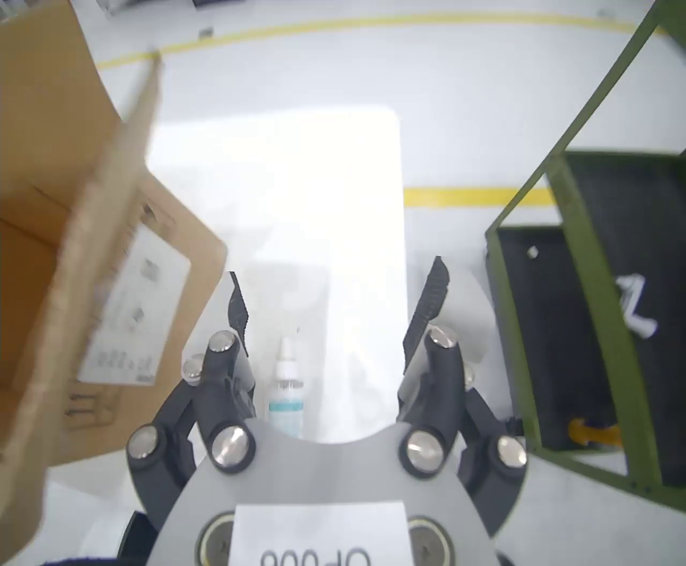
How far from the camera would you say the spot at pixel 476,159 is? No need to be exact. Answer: It's about 1.11 m away.
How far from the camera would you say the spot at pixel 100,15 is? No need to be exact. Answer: It's about 2.29 m away.
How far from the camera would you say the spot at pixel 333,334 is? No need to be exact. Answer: It's about 0.30 m away.
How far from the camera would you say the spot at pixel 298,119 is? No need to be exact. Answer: It's about 0.44 m away.
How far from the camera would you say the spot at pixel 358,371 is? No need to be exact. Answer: It's about 0.29 m away.
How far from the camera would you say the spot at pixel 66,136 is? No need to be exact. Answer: It's about 0.20 m away.
